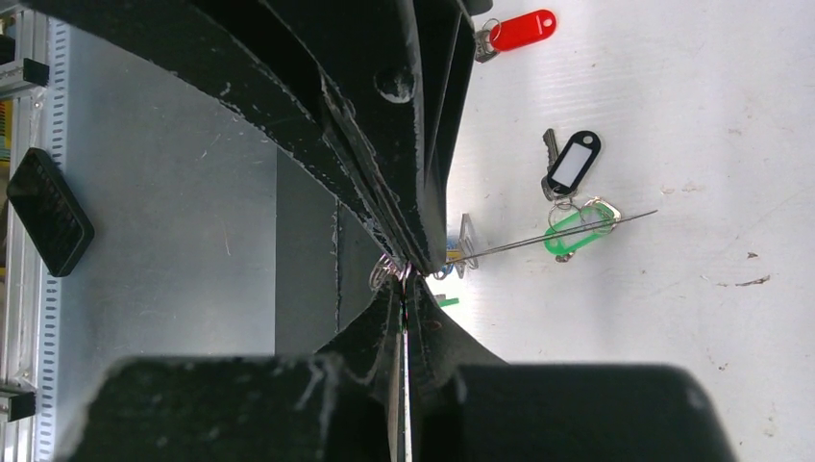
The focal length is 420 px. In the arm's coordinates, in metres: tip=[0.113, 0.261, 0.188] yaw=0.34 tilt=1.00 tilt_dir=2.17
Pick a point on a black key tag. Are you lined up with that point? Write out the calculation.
Black key tag: pixel (567, 172)
Going straight down, the gripper lands at: (493, 273)
Gap right in the image ≈ 0.054 m
Gap up in the image ≈ 0.071 m
Image right, in the arm's axes = (cos(yaw), sin(yaw)) = (cos(0.34), sin(0.34)) = (0.943, 0.333)
Image up, in the arm's axes = (-sin(yaw), cos(yaw)) = (-0.333, 0.943)
Move = gap right × image right + gap up × image up = 0.054 × (0.943, 0.333) + 0.071 × (-0.333, 0.943) = (0.027, 0.085) m
Goal = tip + move = (0.113, 0.261) + (0.027, 0.085) = (0.140, 0.346) m
Distance to move = √(0.027² + 0.085²) = 0.089 m
Lined up (within 0.02 m)? 0.089 ≥ 0.02, so no
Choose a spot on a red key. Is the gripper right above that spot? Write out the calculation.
Red key: pixel (522, 31)
Going straight down, the gripper lands at: (493, 273)
Gap right in the image ≈ 0.027 m
Gap up in the image ≈ 0.175 m
Image right, in the arm's axes = (cos(yaw), sin(yaw)) = (cos(0.34), sin(0.34)) = (0.943, 0.333)
Image up, in the arm's axes = (-sin(yaw), cos(yaw)) = (-0.333, 0.943)
Move = gap right × image right + gap up × image up = 0.027 × (0.943, 0.333) + 0.175 × (-0.333, 0.943) = (-0.033, 0.174) m
Goal = tip + move = (0.113, 0.261) + (-0.033, 0.174) = (0.080, 0.435) m
Distance to move = √((-0.033)² + 0.174²) = 0.177 m
Lined up (within 0.02 m)? 0.177 ≥ 0.02, so no
